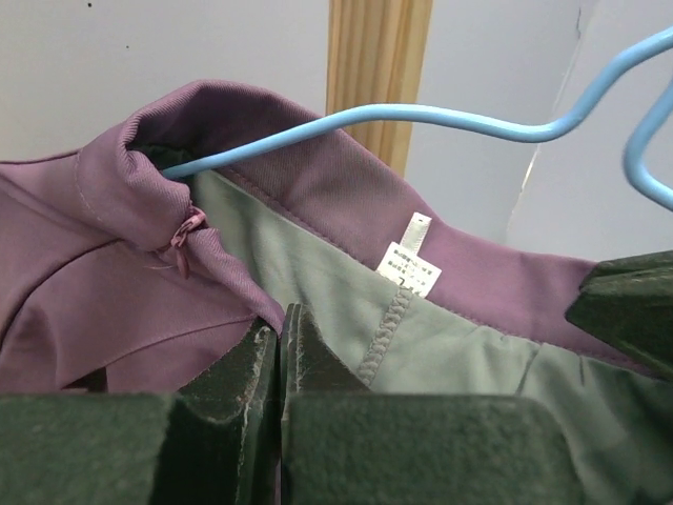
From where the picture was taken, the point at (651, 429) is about 17.3 centimeters away.
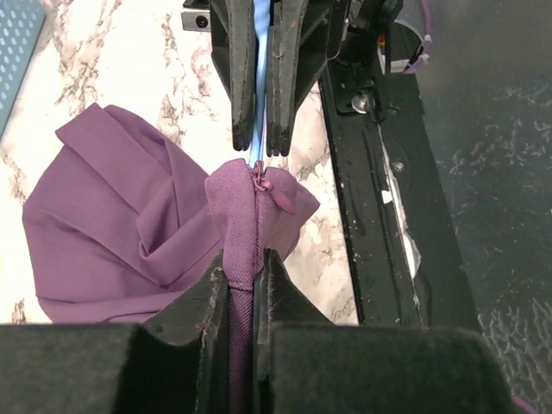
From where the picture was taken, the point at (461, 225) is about 44.4 centimeters away.
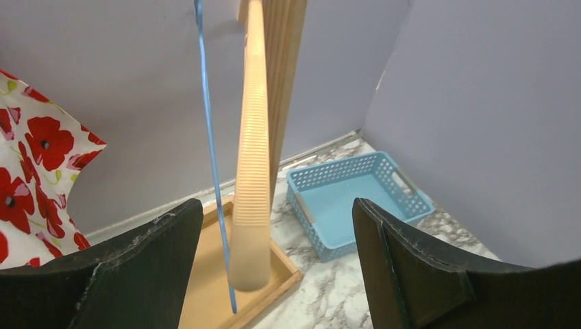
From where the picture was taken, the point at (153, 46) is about 42.0 centimeters away.
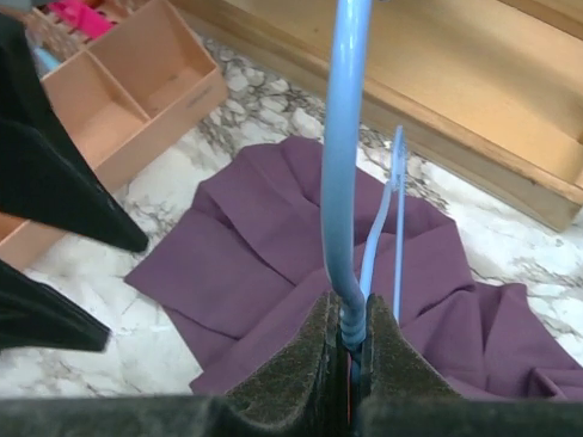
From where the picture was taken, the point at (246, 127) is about 53.2 centimeters away.
